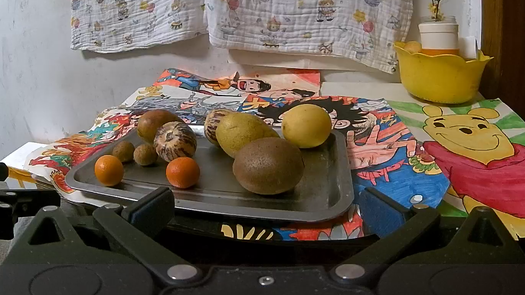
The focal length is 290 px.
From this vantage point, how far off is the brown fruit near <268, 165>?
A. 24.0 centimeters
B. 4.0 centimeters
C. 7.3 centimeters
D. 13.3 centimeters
A
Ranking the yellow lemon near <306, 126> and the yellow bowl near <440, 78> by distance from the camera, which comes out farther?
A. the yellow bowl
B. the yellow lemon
A
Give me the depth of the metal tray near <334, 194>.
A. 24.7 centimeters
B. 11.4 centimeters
A
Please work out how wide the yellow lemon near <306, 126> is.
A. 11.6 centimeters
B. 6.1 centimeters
B
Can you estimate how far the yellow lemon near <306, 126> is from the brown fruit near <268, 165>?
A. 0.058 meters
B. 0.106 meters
B
